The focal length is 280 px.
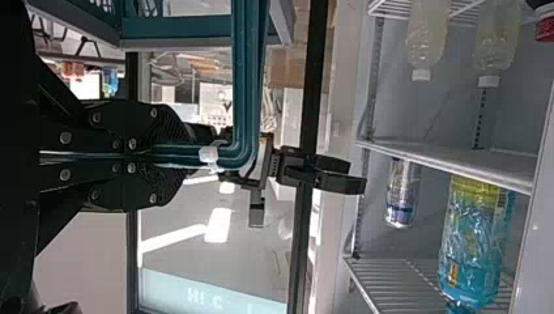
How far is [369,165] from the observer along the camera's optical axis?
26.29 inches

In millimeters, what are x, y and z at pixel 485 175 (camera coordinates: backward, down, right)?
(-274, 20, 203)

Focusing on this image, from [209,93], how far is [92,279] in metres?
2.044

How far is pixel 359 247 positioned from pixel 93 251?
2069mm

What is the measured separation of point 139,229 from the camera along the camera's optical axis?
0.825m

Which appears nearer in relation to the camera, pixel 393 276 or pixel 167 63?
pixel 393 276

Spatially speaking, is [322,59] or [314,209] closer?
[322,59]

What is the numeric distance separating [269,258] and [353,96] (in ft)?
1.491

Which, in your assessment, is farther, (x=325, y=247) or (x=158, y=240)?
(x=158, y=240)

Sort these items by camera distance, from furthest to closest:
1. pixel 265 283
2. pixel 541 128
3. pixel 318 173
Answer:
pixel 265 283, pixel 541 128, pixel 318 173

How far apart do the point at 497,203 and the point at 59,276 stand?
264.2 centimetres

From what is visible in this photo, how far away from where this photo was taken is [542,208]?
17.3 centimetres

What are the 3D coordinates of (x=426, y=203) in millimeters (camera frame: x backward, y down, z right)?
(-701, 119, 372)

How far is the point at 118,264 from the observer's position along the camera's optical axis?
2026mm

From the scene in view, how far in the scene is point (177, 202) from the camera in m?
0.787

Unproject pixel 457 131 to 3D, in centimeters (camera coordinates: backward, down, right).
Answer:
(-67.7, -5.8, 43.5)

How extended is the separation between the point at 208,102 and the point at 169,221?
1.160 ft

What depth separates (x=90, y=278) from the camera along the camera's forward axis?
2042mm

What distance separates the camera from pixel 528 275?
0.179 m

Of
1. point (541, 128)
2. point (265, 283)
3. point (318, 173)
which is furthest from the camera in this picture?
point (265, 283)

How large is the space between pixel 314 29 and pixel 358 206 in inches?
16.37

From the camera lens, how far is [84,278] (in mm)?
2041

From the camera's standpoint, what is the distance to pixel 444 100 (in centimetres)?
66.5
